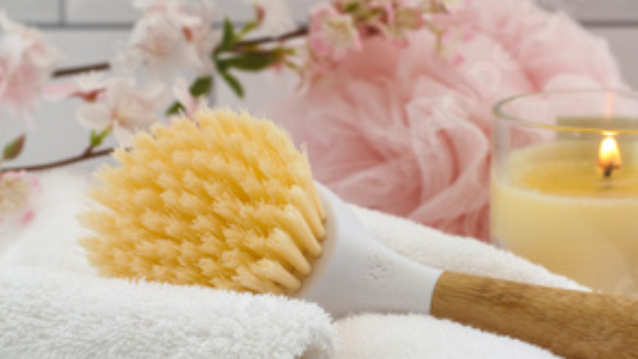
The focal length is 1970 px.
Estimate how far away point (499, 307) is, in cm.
65.8
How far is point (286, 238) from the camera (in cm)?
66.7
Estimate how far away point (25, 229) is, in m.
0.804
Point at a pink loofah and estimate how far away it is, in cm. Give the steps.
Location: (434, 107)
Opposite edges: (316, 168), (586, 33)
Size in pixels = √((586 - 316)² + (168 - 33)²) = 302 px
Physical size ≈ 13.2 cm
Depth = focal length × physical size / size in pixels = 1970 × 13.2 / 302 = 86.1 cm
